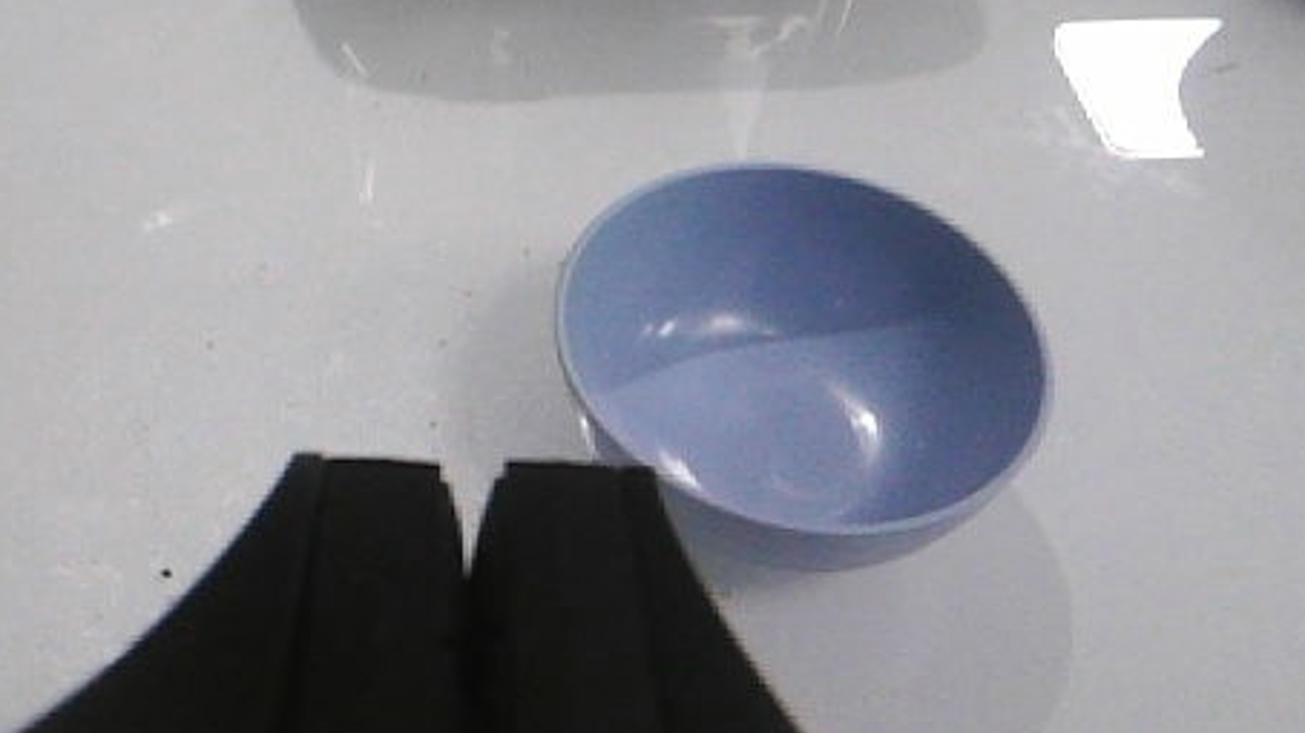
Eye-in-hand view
From the image, the width of the blue bowl is estimated at 13.2 cm.
Seen from the camera, the blue bowl lies at a depth of 44.8 cm.
